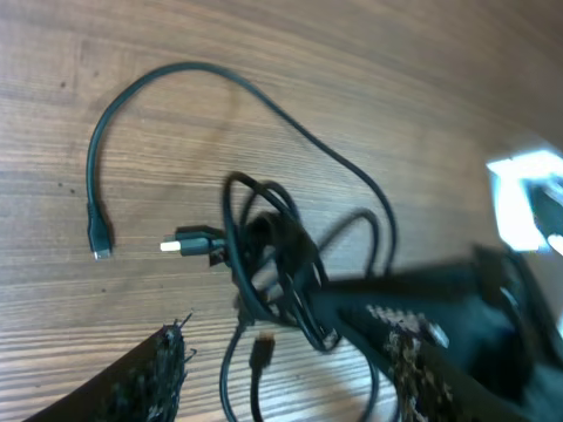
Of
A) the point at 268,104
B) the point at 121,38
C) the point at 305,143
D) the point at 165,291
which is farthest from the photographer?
the point at 305,143

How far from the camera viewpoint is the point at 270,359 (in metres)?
0.399

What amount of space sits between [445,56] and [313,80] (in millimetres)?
206

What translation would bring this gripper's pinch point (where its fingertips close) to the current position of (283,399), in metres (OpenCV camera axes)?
(0.000, 0.172, 0.319)

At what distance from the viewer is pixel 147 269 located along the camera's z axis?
32.7 cm

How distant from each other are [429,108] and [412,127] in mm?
39

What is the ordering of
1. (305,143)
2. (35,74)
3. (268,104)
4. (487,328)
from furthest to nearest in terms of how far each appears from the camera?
(305,143) > (268,104) > (35,74) > (487,328)

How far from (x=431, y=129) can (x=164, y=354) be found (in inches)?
18.43

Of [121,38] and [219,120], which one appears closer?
[121,38]

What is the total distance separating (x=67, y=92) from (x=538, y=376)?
33.1 centimetres

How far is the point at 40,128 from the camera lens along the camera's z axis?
280 mm

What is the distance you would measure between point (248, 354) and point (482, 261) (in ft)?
0.880

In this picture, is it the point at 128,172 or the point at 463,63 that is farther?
the point at 463,63

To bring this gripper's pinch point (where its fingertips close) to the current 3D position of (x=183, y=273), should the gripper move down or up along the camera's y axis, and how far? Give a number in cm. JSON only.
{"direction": "down", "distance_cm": 2.2}

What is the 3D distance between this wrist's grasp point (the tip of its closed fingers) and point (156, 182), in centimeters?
25.8

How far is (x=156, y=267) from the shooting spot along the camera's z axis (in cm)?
33.1

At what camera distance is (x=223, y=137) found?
0.347 metres

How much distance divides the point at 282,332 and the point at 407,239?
0.652ft

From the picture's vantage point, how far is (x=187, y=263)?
0.344 m

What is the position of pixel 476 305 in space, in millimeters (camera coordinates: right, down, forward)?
(81, 39, 154)

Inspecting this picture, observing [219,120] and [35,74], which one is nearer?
[35,74]

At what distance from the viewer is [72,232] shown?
297 mm

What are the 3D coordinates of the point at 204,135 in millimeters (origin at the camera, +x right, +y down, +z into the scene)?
(-67, -67, 338)

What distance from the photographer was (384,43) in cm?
42.3

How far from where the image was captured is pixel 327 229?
414 millimetres

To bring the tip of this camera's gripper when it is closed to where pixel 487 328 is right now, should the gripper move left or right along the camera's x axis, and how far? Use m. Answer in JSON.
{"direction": "right", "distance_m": 0.083}

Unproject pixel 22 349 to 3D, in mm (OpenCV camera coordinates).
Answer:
(-195, 105, 291)
